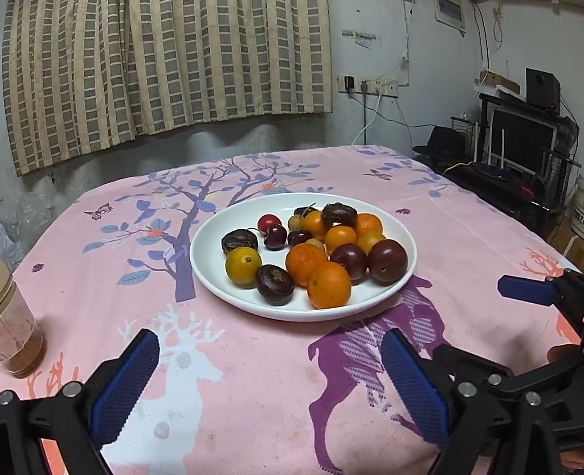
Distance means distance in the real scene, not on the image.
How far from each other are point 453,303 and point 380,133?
3.908ft

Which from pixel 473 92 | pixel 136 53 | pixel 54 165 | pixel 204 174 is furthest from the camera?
pixel 473 92

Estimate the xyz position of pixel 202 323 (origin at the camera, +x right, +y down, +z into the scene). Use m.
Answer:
(-0.082, 0.079, 0.235)

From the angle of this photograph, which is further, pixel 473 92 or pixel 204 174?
pixel 473 92

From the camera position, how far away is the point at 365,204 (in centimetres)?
38.3

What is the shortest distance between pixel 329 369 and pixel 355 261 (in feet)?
0.347

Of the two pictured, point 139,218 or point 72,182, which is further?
point 72,182

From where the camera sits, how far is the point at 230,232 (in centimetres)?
32.5

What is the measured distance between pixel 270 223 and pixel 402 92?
1.259 metres

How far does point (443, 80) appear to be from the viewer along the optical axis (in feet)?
3.839

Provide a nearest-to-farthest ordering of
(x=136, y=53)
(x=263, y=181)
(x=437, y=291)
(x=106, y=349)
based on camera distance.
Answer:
(x=106, y=349), (x=437, y=291), (x=263, y=181), (x=136, y=53)

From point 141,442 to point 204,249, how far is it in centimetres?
21.6

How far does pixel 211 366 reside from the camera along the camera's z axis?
195 mm

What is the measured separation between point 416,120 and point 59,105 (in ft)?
5.506

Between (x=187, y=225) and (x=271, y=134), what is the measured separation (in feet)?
2.768

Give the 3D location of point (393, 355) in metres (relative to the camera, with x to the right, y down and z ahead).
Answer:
(0.042, 0.046, 0.098)

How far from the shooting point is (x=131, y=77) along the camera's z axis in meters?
0.721

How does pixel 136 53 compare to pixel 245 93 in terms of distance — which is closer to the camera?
pixel 136 53

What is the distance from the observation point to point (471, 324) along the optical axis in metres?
0.221

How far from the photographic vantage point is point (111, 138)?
2.513 feet

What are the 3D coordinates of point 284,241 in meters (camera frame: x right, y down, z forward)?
(-0.009, 0.005, 0.332)

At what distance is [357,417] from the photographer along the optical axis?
157 mm

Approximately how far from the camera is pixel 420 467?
0.116 meters
